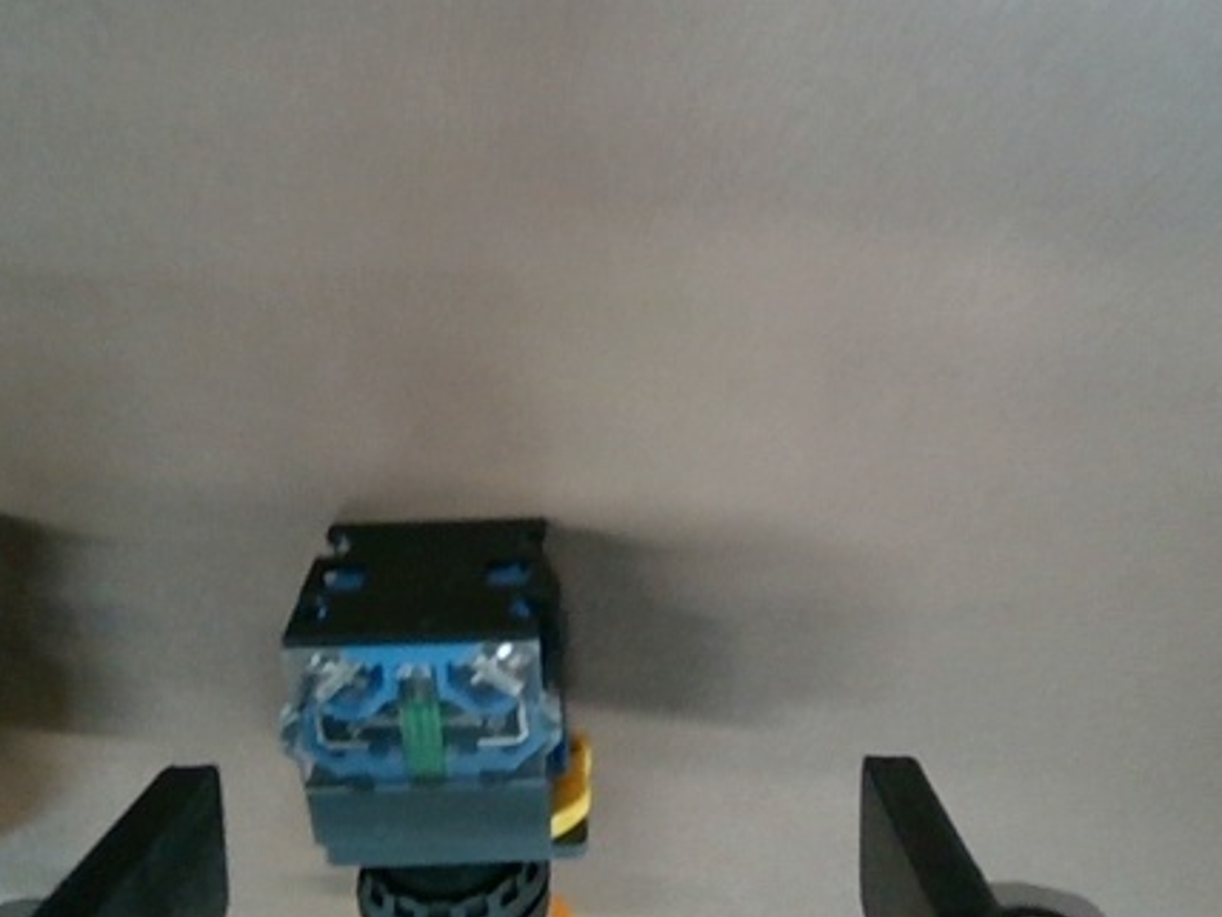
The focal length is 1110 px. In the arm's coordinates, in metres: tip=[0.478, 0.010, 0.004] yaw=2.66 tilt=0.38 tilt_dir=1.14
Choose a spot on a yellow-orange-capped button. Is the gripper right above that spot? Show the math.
Yellow-orange-capped button: at (429, 727)
Going straight down, the gripper lands at: (547, 787)
Gap right in the picture: about -0.014 m
Gap up in the picture: about 0.024 m
Picture right, in the arm's axes = (cos(yaw), sin(yaw)) = (cos(2.66), sin(2.66)) = (-0.886, 0.463)
Picture up, in the arm's axes = (-sin(yaw), cos(yaw)) = (-0.463, -0.886)
Move = gap right * picture right + gap up * picture up = -0.014 * (-0.886, 0.463) + 0.024 * (-0.463, -0.886) = (0.001, -0.028) m
Target = tip + move = (0.478, 0.010) + (0.001, -0.028) = (0.479, -0.018) m
Length of the move = sqrt(0.001^2 + (-0.028)^2) = 0.028 m
Lined up (within 0.02 m)? 0.028 >= 0.02, so no
